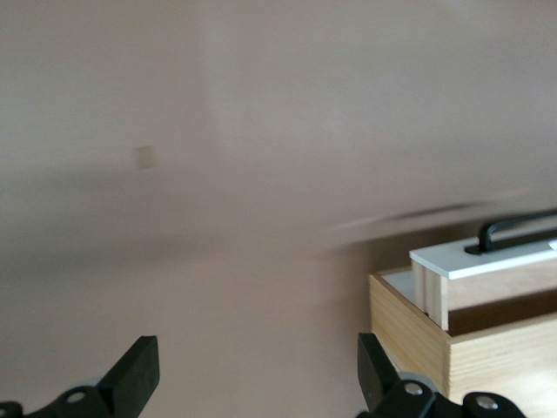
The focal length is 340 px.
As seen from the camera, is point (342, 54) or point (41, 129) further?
point (342, 54)

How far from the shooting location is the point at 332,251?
0.535 meters

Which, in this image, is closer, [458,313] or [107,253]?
[458,313]

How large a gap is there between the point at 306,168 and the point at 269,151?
0.199ft

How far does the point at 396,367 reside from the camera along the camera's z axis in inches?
19.41

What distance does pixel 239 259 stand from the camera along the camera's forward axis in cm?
50.8

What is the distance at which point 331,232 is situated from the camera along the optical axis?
527mm

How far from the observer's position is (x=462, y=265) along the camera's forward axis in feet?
1.226

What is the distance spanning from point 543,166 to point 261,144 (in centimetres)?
49.2

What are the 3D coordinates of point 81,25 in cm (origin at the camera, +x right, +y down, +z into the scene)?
(-24.0, -22.4, 40.1)

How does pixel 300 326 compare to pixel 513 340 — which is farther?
pixel 300 326

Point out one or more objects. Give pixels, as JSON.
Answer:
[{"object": "handle", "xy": [513, 229]}]

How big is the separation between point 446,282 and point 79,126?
485 millimetres

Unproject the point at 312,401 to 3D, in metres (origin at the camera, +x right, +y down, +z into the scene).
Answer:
(0.055, 0.337, 0.597)

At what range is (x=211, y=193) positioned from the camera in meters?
0.477

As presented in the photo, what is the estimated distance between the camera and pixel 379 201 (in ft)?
1.742

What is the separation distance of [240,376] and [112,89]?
18.53 inches

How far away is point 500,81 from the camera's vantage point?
523 mm
